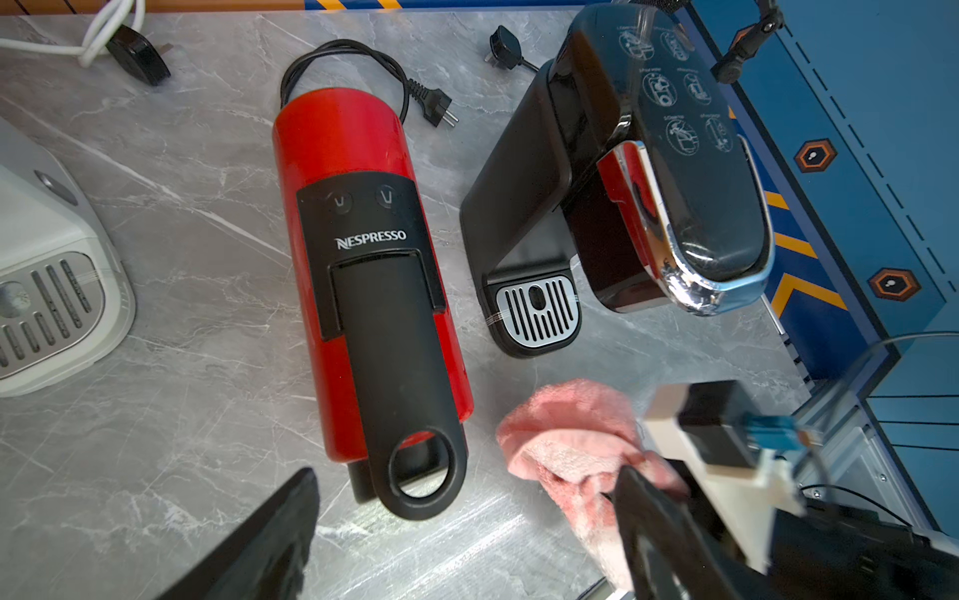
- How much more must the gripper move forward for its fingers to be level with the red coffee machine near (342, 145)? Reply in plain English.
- To be level with the red coffee machine near (342, 145), the gripper must still advance 12.6 centimeters.
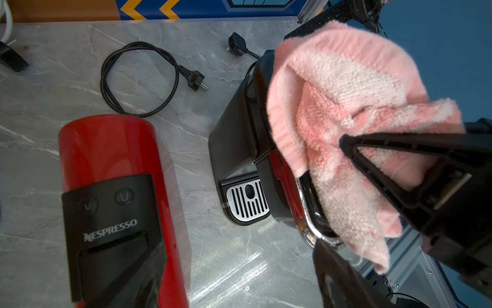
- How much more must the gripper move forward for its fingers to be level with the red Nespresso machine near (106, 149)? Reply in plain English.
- To be level with the red Nespresso machine near (106, 149), the gripper must still advance 6.5 centimeters.
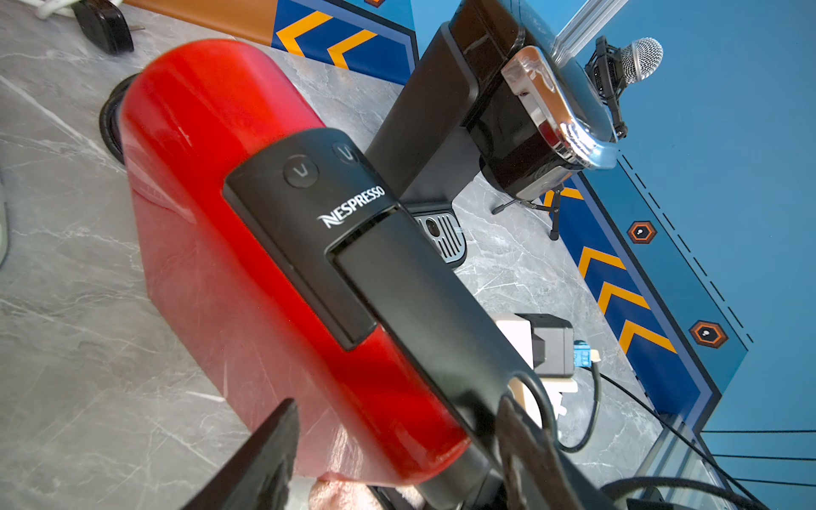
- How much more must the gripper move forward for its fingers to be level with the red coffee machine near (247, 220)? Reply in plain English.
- To be level with the red coffee machine near (247, 220), the gripper must still advance 3.0 centimeters.
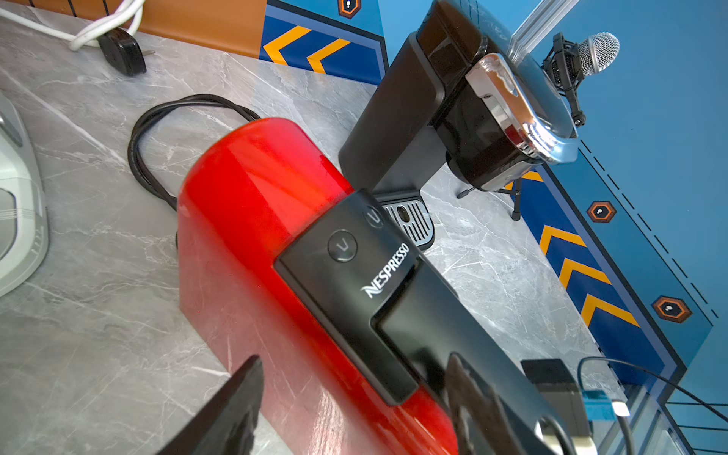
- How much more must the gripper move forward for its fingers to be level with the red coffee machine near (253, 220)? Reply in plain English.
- To be level with the red coffee machine near (253, 220), the gripper must still advance 3.3 centimeters.
